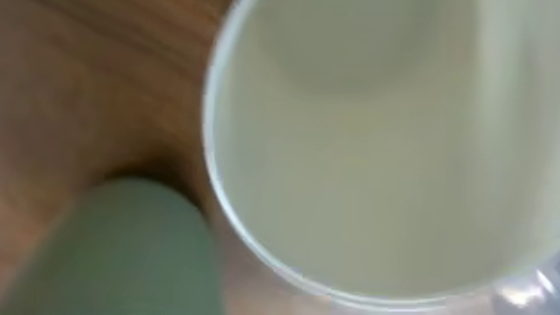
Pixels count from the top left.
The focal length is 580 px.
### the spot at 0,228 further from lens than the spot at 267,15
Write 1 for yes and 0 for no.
1

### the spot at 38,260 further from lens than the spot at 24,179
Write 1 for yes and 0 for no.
0

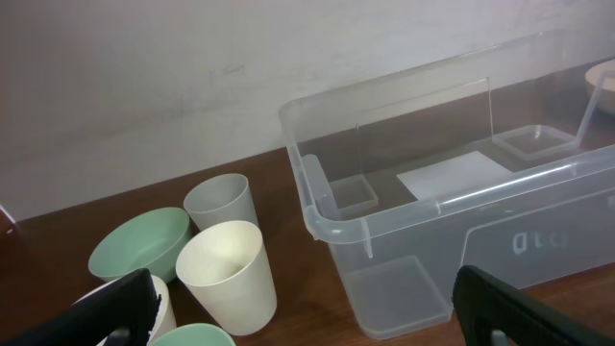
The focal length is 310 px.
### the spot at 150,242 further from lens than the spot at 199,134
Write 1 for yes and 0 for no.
0

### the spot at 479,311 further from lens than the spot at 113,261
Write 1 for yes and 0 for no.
0

